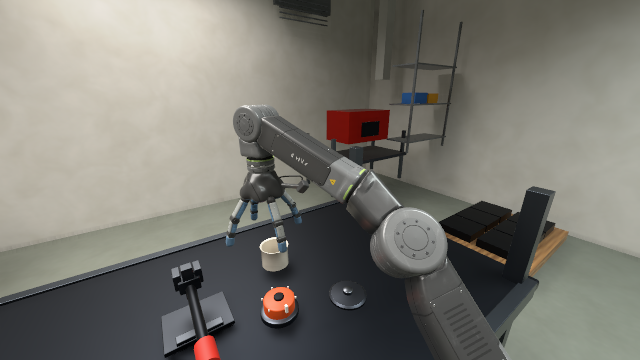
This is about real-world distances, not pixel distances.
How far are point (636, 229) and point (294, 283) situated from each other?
336.5 centimetres

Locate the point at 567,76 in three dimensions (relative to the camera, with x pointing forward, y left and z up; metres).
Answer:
(2.470, -2.504, 1.047)

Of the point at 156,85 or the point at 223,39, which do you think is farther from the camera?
the point at 223,39

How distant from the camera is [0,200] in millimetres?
2366

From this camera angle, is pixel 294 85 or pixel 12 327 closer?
pixel 12 327

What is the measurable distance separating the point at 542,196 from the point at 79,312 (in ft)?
4.951

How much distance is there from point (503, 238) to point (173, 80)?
3852 millimetres

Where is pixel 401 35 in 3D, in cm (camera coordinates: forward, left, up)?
(389.3, -129.9, 230.3)

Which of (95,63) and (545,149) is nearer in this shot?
(95,63)

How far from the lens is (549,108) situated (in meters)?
2.625

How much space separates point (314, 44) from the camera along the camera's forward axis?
376.7 centimetres

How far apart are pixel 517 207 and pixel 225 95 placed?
3.996 m

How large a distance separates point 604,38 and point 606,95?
512 millimetres

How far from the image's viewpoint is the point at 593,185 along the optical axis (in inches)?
97.00

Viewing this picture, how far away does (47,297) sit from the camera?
0.833m

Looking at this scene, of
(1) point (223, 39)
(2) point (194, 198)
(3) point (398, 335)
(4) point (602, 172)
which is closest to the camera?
(3) point (398, 335)

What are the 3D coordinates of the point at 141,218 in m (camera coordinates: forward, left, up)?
(3.075, 2.248, -0.485)

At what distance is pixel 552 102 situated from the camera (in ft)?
8.521

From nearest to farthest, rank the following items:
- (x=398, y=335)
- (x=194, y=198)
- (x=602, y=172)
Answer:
(x=398, y=335) → (x=602, y=172) → (x=194, y=198)

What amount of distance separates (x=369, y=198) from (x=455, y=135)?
366.8cm

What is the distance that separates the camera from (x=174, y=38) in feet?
9.149

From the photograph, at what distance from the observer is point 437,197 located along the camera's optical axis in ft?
12.151

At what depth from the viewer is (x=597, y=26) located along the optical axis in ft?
7.391
